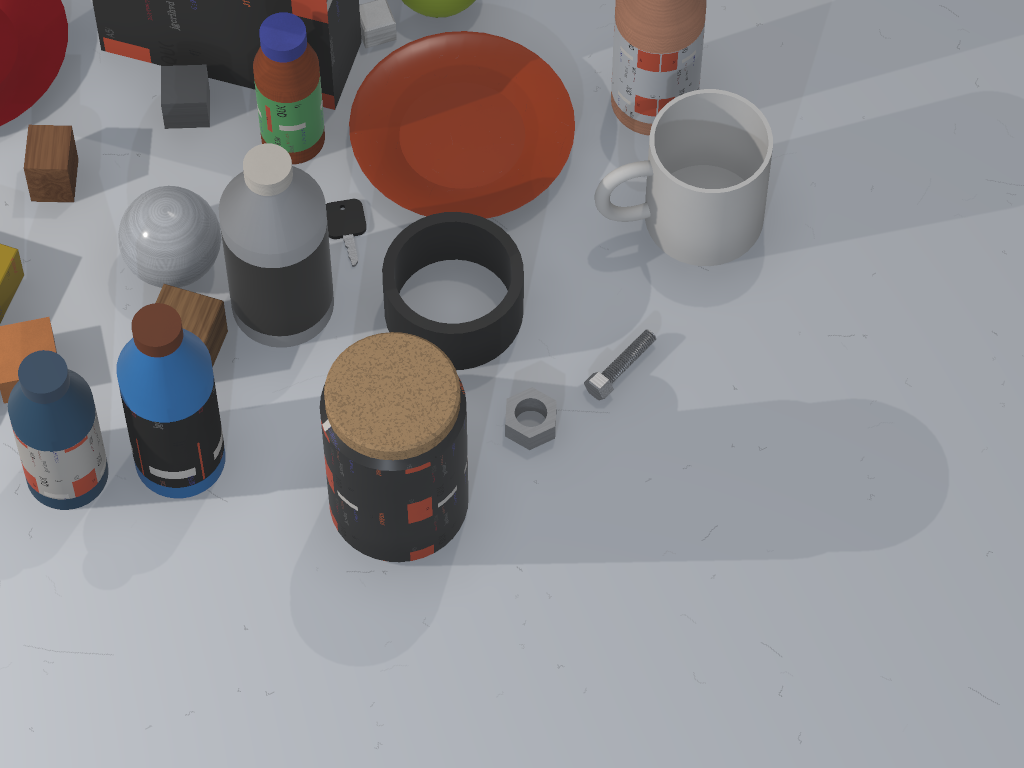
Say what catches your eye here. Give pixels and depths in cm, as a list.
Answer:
- key (346,223): 230.6 cm
- cube (185,96): 232.2 cm

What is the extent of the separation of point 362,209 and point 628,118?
190 mm

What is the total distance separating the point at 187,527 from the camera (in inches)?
86.71

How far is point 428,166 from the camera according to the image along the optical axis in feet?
7.635

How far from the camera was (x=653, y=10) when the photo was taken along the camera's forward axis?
7.324 feet

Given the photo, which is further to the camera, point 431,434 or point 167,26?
point 167,26

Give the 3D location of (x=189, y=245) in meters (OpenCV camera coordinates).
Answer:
(-0.207, -0.089, 2.237)

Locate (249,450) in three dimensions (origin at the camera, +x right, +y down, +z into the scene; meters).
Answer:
(-0.168, 0.043, 2.229)

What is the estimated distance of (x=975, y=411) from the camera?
2.243 meters

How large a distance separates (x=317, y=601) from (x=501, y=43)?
42.5 centimetres

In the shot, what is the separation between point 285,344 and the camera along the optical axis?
2.262 m

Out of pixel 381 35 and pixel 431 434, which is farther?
pixel 381 35

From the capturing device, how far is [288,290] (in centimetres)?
220.3

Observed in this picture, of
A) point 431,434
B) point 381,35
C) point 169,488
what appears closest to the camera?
point 431,434

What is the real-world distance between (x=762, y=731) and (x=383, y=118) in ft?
1.646

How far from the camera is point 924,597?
2.179m

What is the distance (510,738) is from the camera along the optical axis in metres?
2.133

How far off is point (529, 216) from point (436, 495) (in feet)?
0.882
